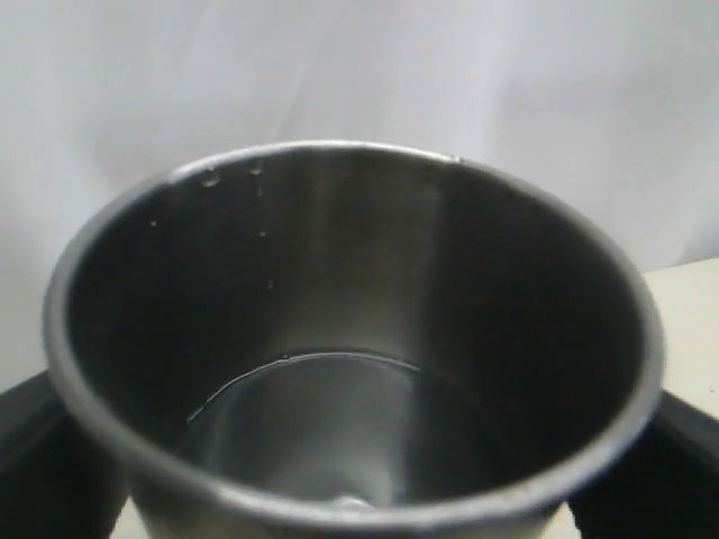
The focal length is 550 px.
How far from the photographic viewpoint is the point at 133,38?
183mm

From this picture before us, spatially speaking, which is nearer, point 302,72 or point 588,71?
point 302,72

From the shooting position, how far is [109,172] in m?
0.205

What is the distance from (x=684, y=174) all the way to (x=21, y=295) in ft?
1.126

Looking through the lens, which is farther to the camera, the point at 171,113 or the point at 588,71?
the point at 588,71

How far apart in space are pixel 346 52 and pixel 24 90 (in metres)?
0.110

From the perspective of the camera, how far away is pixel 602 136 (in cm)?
28.5

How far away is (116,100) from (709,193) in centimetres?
33.5

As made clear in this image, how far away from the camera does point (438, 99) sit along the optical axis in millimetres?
239

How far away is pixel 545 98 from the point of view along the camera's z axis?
260mm

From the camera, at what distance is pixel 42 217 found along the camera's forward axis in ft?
0.671

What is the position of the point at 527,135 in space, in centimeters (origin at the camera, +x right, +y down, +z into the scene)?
(8.2, -5.3, 26.8)

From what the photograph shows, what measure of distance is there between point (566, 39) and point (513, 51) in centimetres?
2.6

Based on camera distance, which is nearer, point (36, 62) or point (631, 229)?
point (36, 62)

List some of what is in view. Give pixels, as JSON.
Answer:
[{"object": "steel cup", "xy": [349, 338]}]

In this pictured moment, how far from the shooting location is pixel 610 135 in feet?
0.942

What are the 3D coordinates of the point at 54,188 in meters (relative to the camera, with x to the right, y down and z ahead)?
(-0.109, -0.020, 0.201)

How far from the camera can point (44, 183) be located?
0.198m
